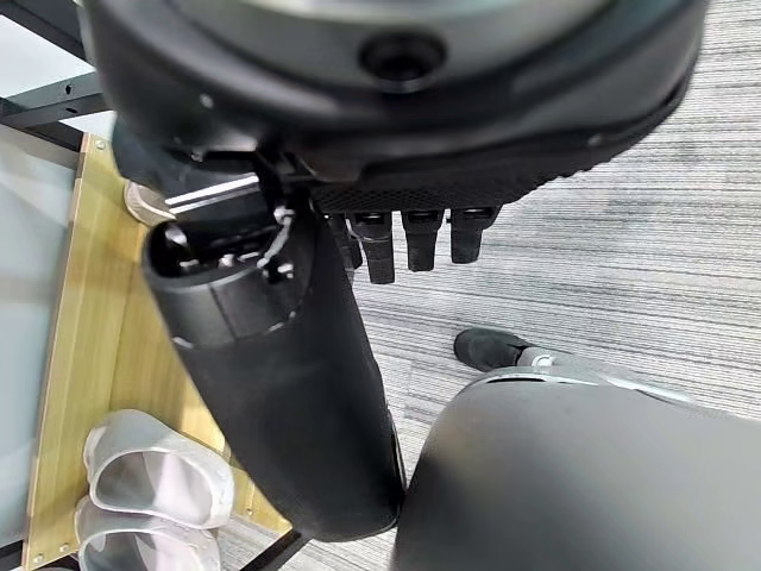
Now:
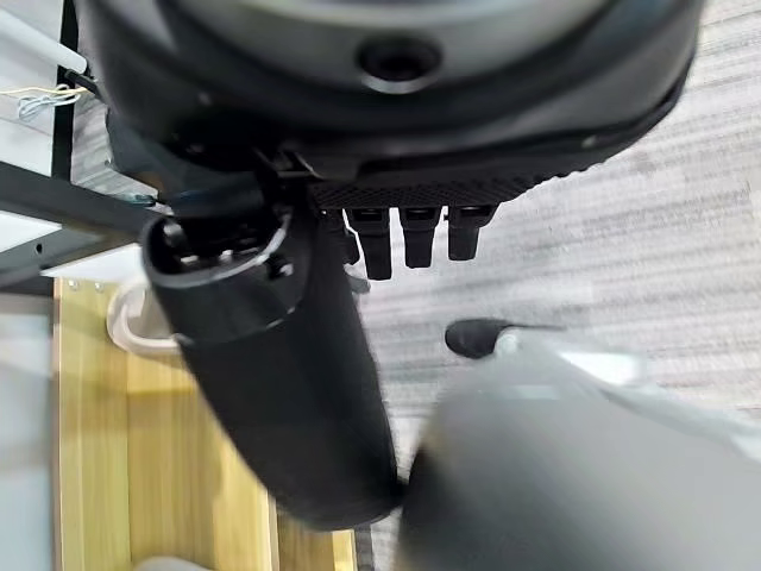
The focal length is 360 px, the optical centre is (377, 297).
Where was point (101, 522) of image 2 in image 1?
[89, 367]
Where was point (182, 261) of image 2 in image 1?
on the gripper
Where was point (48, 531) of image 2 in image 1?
[40, 361]
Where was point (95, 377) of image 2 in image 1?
[106, 237]
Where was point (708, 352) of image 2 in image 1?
[693, 358]
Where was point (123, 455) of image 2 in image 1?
[119, 314]
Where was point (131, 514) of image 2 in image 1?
[117, 368]
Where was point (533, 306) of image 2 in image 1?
[533, 276]
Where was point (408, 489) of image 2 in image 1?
on the gripper
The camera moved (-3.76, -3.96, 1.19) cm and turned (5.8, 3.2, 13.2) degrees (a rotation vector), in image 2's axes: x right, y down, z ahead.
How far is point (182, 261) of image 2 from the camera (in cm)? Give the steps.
In image 1: it moves with the camera, so can't triangulate
Estimated depth ≈ 6.1 cm
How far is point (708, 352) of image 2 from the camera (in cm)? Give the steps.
In image 1: (693, 358)
Lens distortion: small
With the camera's turn undone = (693, 358) rotated by (-5.8, -3.2, -13.2) degrees = (672, 322)
Disparity in x = 672 - 708 = -36 px
Pixels from centre = 672 - 377 = 295 px
Depth = (focal length * move right - pixels from centre * move ahead) / disparity = (360 * (-3.76) - 295 * 1.19) / (-36) = (-1353.6 - 351.05) / (-36) = -1704.65 / (-36) = 47.4 cm
